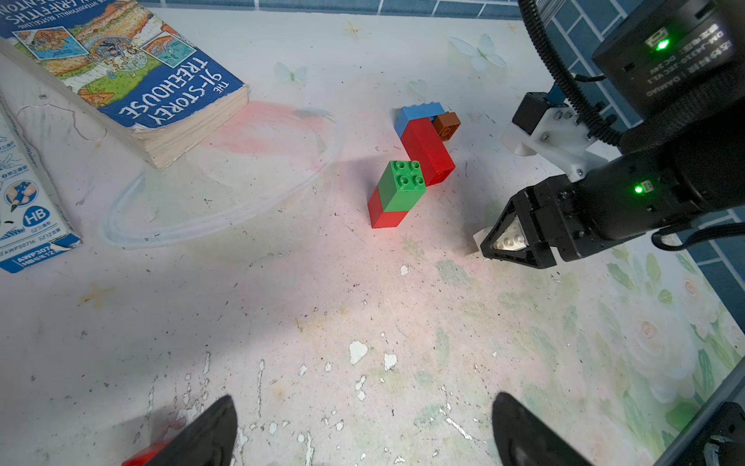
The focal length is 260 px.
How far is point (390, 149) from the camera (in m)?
0.356
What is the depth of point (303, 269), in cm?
27.3
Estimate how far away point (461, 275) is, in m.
0.320
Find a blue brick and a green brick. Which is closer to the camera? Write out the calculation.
Blue brick: pixel (428, 110), depth ≈ 35.4 cm
Green brick: pixel (402, 186), depth ≈ 24.4 cm
Depths: 24.4 < 35.4
Closer: green brick
